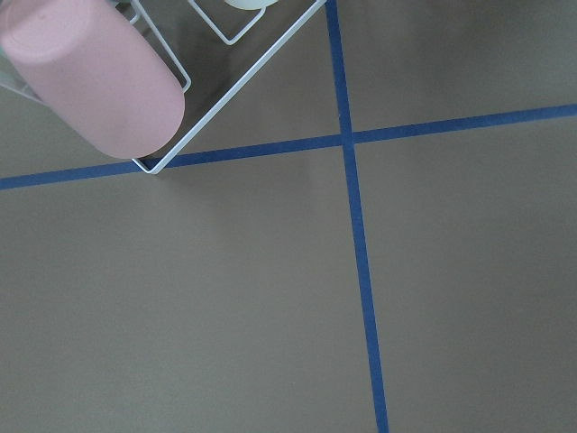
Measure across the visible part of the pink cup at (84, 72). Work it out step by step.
Real size ≈ 6.6 cm
Opposite edges: (49, 106), (132, 27)
Apparent size = sqrt((132 - 49)^2 + (106 - 27)^2) = 115 px
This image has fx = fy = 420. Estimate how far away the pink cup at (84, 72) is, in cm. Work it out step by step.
Depth = focal length * real size / apparent size = 420 * 6.6 / 115 = 24.1 cm
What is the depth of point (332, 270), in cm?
36.1
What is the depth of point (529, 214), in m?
0.356
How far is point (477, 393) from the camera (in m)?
0.359
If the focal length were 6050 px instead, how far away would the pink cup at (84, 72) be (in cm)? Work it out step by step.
Depth = focal length * real size / apparent size = 6050 * 6.6 / 115 = 347.2 cm
